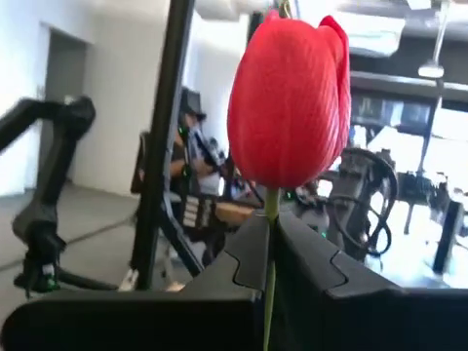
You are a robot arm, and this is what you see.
Query: Looking at the picture, what's the actual width of the red tulip at pixel <290, 107>?
[1] 14.5 centimeters
[2] 3.9 centimeters
[3] 2.0 centimeters
[4] 7.5 centimeters
Result: [2]
Query: the depth at the red tulip at pixel <290, 107>?
[1] 18.3 centimeters
[2] 36.9 centimeters
[3] 74.4 centimeters
[4] 9.1 centimeters
Result: [4]
